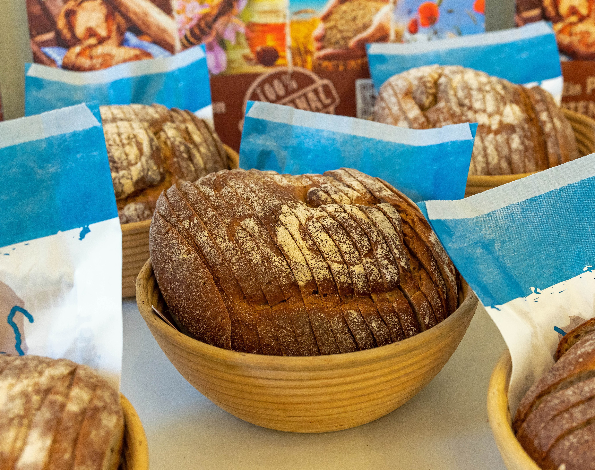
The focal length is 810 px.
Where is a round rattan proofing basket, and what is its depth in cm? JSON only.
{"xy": [307, 378], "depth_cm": 49.8}
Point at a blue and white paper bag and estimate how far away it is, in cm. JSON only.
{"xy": [357, 149], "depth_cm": 69.1}
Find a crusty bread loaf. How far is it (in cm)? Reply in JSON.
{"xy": [299, 261], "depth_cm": 55.1}
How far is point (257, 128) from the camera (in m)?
0.727
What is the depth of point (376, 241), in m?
0.567
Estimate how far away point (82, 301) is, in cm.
53.8
